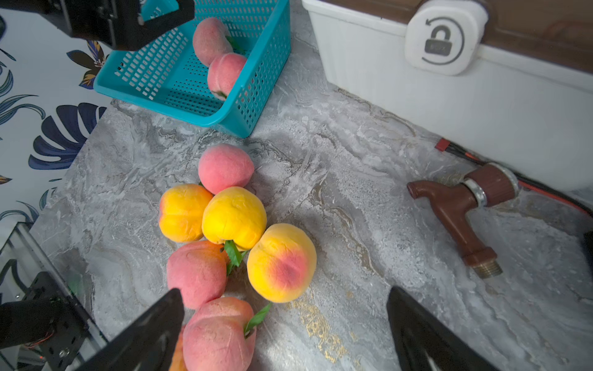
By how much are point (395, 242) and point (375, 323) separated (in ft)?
0.28

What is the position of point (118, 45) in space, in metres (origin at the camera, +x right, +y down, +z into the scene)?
(-0.152, -0.114, 0.186)

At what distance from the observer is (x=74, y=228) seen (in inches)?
17.73

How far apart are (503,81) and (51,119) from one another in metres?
0.84

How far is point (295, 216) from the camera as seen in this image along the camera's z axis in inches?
11.65

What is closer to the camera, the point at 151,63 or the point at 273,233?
the point at 273,233

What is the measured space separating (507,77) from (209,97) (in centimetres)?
43.6

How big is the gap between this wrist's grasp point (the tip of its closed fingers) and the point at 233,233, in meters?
0.16

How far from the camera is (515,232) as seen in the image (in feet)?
0.70

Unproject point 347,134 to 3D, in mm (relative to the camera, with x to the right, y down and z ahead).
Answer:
(89, -64, 308)

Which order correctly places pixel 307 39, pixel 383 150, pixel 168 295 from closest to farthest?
pixel 168 295 < pixel 383 150 < pixel 307 39

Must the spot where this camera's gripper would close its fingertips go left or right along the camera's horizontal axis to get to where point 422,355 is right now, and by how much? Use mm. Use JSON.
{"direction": "right", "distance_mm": 49}

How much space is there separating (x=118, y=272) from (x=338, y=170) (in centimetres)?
41.8

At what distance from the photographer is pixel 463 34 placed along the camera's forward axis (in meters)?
0.14

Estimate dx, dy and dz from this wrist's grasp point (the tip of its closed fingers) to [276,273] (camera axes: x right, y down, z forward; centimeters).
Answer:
(-1.1, 3.6, 11.3)

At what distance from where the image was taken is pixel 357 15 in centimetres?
19.3

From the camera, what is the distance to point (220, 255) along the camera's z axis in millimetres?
273

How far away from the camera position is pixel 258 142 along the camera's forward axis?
35.9 centimetres

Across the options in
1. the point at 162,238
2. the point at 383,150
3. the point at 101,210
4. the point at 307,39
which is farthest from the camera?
the point at 101,210

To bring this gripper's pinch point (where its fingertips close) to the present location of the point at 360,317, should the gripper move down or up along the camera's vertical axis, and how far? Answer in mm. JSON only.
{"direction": "down", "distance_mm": 93}

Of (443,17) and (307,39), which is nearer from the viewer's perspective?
(443,17)

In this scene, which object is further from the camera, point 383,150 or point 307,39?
point 307,39

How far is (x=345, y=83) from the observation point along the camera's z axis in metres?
0.30

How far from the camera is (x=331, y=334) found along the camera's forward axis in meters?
0.24

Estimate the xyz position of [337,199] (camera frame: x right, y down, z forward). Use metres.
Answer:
(0.068, 0.023, 0.284)

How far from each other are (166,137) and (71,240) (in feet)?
0.94

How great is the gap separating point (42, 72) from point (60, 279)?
444mm
